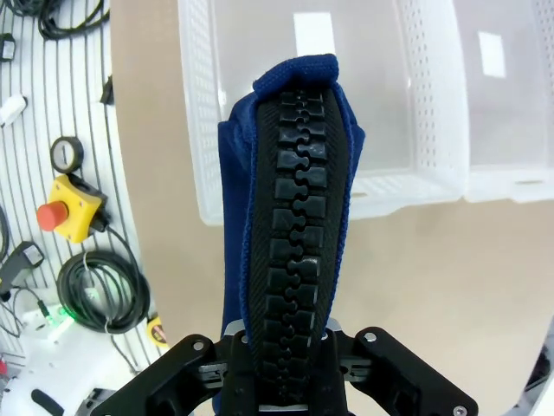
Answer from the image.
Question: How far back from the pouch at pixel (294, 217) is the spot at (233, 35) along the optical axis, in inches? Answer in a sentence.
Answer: My estimate is 7.3 inches.

